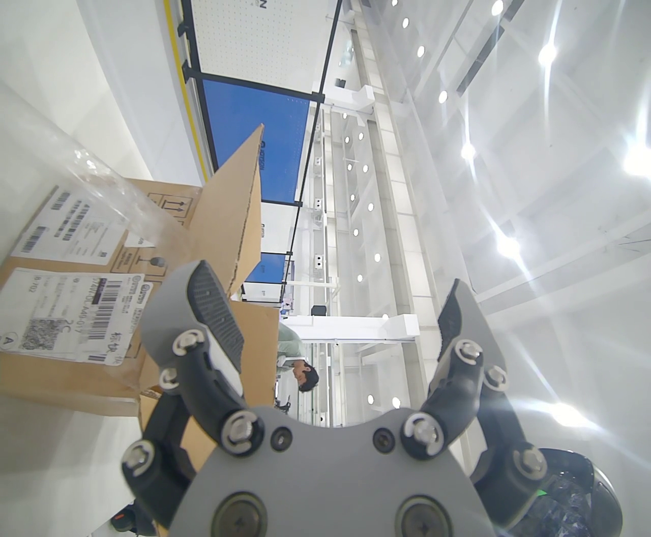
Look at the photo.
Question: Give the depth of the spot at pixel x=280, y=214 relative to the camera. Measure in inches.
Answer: About 138.1 inches.

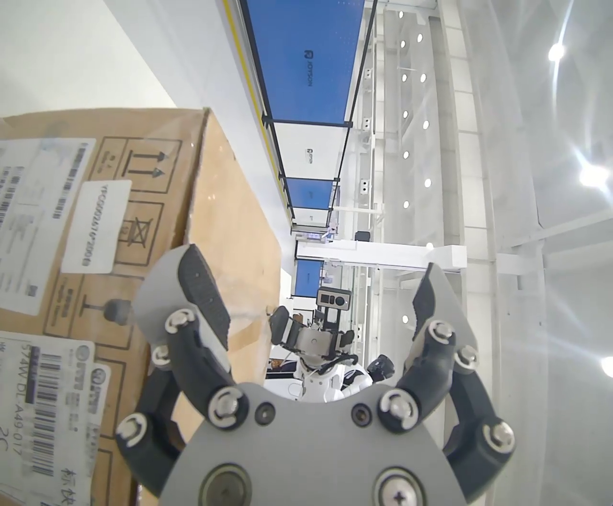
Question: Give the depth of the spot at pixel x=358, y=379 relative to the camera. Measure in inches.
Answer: About 69.7 inches.

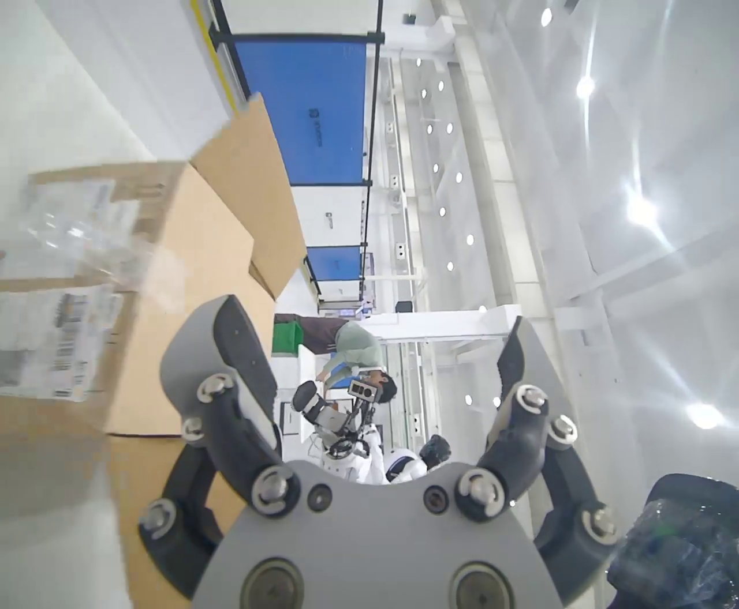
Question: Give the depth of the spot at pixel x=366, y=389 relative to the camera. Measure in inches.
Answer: About 22.6 inches.

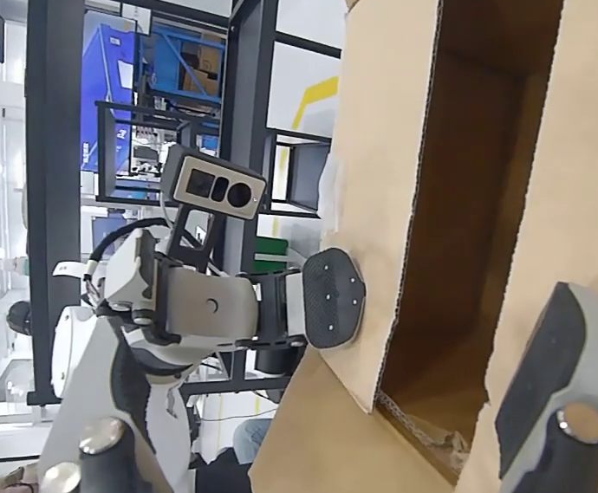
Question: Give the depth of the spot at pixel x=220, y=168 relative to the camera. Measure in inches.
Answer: About 11.8 inches.

